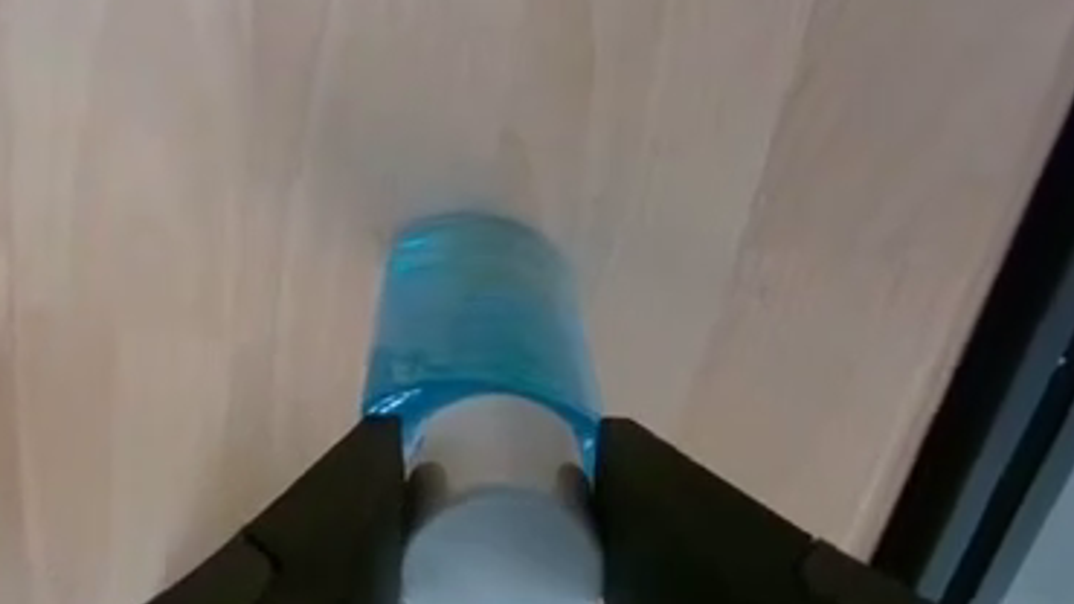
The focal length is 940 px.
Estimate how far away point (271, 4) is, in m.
0.17
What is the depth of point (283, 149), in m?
0.18
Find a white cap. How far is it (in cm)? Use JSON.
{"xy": [503, 561], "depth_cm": 9.7}
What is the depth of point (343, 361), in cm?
19.4
